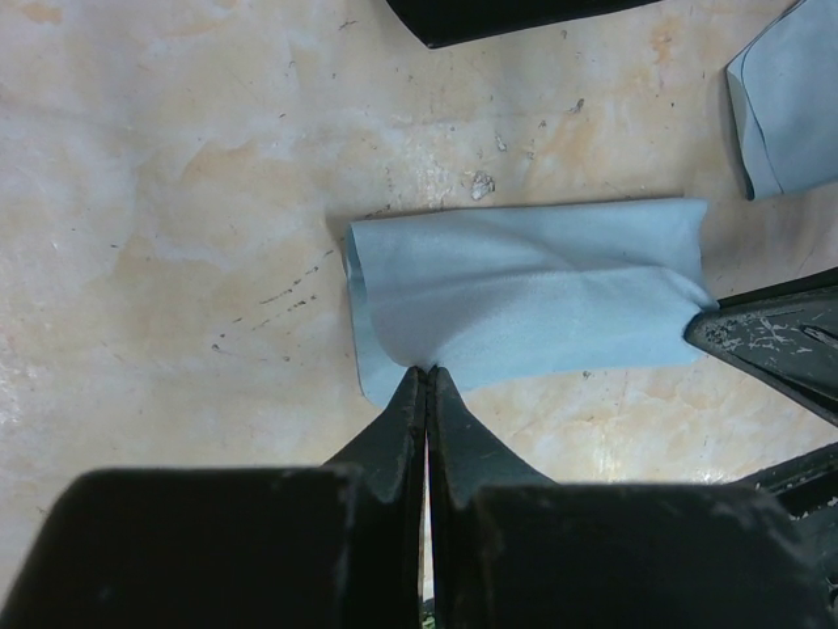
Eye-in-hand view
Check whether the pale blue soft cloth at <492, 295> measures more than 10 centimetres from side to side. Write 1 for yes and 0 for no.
0
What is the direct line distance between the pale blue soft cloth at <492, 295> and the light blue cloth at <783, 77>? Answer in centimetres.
15.3 centimetres
